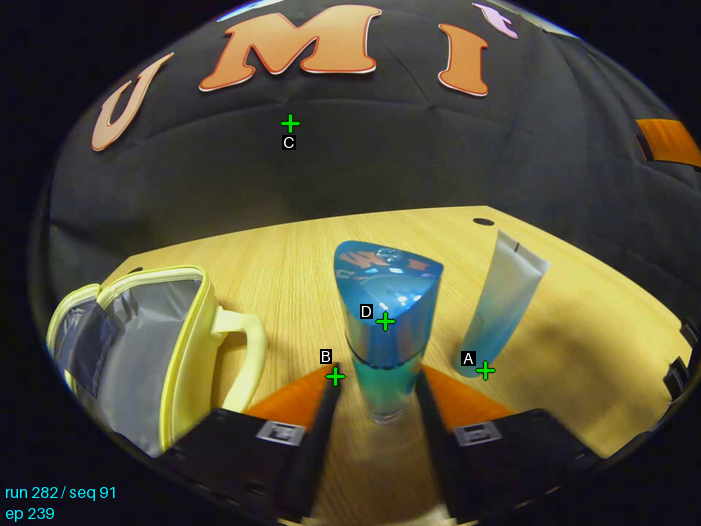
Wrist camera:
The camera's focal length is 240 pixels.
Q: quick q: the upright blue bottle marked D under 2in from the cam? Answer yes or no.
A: no
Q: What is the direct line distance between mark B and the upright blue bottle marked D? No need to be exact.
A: 3in
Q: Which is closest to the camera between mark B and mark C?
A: mark B
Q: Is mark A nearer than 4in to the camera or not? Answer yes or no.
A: no
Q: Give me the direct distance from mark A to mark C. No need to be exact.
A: 22in
